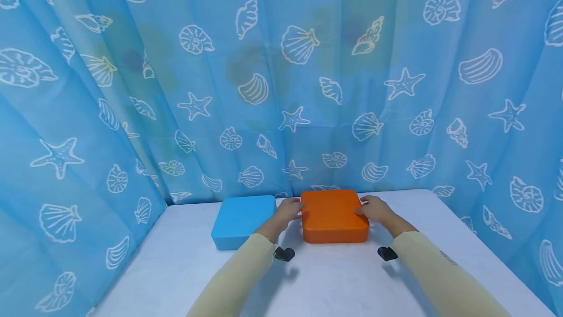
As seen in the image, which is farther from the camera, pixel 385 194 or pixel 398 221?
pixel 385 194

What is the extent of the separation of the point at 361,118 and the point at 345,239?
397mm

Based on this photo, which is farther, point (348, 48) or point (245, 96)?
point (245, 96)

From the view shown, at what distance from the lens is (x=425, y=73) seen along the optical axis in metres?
0.60

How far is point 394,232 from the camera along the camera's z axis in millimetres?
494

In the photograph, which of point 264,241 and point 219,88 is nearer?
point 264,241

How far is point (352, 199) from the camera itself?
0.69 m

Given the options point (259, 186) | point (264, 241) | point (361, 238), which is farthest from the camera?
point (259, 186)

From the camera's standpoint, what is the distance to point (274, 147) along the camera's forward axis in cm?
73.1

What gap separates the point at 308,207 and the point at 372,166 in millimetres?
279

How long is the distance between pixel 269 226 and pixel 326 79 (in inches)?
18.16

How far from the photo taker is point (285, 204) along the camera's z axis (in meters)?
0.58

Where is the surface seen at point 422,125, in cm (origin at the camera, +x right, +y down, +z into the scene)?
(44.9, -11.5, 67.1)

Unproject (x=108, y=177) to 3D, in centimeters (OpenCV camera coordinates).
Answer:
(-43.3, 5.2, 56.0)

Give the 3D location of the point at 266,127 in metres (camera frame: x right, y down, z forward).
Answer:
(-0.033, -0.112, 0.696)

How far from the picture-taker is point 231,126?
70.5 centimetres

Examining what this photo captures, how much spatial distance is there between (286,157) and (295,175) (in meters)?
0.09

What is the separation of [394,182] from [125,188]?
876 mm

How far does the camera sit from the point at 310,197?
71.7 centimetres

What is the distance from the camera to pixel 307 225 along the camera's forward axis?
63.2 centimetres

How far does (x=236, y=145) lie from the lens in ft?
2.42

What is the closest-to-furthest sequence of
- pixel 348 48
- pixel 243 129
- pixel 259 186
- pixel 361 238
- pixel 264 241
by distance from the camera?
1. pixel 264 241
2. pixel 348 48
3. pixel 361 238
4. pixel 243 129
5. pixel 259 186

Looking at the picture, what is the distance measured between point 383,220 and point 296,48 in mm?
528
